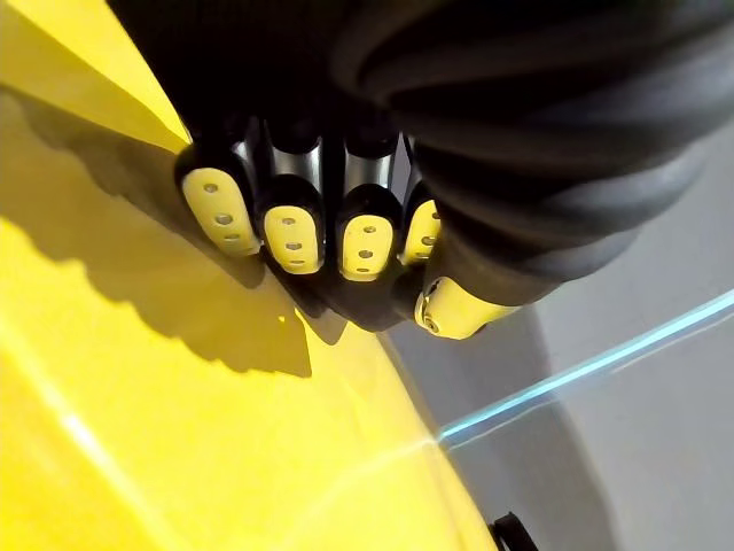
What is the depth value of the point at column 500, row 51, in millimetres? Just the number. 43
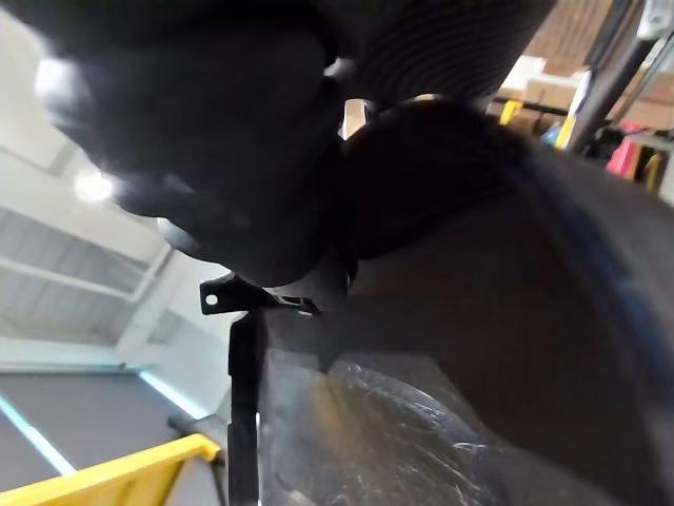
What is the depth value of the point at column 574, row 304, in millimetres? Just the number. 85
